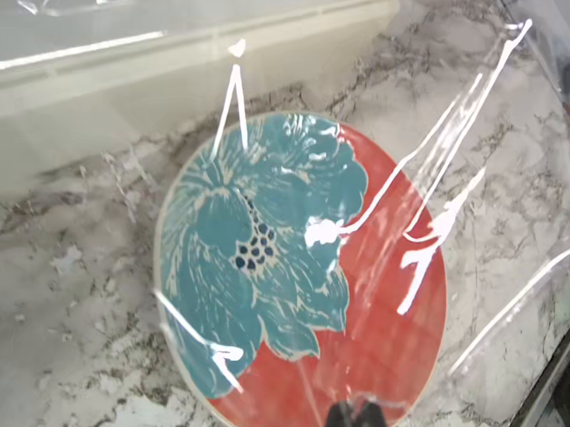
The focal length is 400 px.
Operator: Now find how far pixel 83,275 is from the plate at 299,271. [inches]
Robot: 5.0 inches
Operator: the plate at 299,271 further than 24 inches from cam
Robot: no
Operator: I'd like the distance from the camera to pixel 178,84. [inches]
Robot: 9.7 inches
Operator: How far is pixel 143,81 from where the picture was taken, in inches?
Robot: 8.8 inches
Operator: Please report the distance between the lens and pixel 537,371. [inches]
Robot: 14.4 inches
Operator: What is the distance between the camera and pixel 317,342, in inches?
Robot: 10.8 inches
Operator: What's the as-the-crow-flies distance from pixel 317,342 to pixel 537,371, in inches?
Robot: 9.7 inches
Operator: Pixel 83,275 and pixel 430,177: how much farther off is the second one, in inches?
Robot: 5.4 inches
